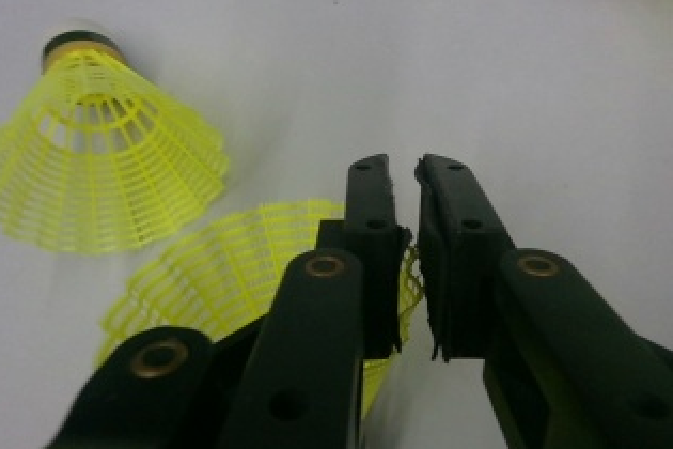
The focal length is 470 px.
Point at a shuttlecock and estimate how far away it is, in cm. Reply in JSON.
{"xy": [99, 172], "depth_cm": 16.3}
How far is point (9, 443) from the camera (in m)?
0.17
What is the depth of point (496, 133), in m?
0.15
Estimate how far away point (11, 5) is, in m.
0.20
